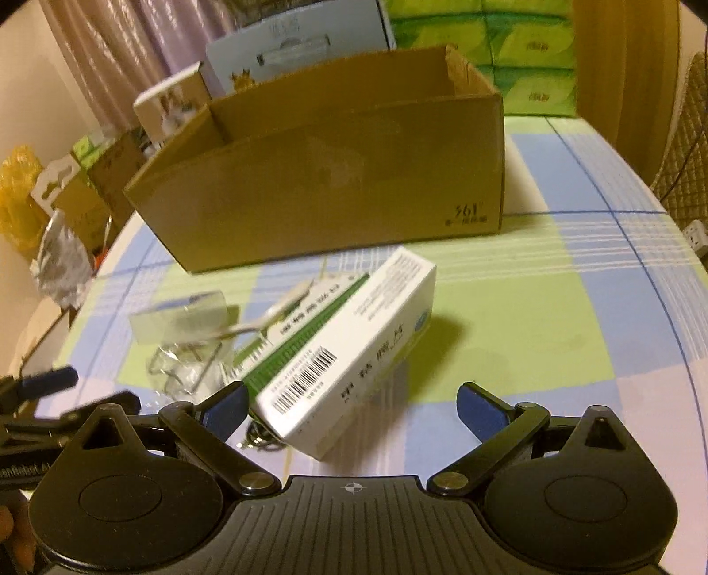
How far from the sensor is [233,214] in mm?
272

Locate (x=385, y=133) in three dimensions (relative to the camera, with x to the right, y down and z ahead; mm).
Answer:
(22, -117, 203)

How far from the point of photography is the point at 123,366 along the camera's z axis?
288mm

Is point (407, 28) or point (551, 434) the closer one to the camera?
point (551, 434)

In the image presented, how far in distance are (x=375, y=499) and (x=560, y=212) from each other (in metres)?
0.317

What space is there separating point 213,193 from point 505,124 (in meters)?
0.396

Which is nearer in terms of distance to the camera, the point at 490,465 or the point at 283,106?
the point at 490,465

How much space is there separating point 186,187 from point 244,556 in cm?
28.2

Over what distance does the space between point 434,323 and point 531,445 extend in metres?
0.160

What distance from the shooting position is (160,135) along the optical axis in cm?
44.9

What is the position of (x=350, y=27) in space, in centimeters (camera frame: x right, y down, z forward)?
(-0.4, -38.4, 33.7)

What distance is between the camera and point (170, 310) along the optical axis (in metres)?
0.257

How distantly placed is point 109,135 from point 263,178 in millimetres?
1415

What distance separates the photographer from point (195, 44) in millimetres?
1019

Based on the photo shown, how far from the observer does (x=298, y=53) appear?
375 mm

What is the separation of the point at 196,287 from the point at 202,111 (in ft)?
0.803

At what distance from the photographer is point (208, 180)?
0.786 ft

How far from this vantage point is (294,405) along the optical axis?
5.60 inches

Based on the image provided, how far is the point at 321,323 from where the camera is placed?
20.2 cm

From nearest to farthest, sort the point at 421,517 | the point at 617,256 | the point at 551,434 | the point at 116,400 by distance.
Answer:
the point at 421,517
the point at 551,434
the point at 116,400
the point at 617,256

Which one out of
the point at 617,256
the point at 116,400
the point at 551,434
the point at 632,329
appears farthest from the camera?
the point at 617,256

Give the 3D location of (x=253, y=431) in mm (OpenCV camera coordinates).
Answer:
(-68, 85, 206)

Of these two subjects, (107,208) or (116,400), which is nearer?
(116,400)
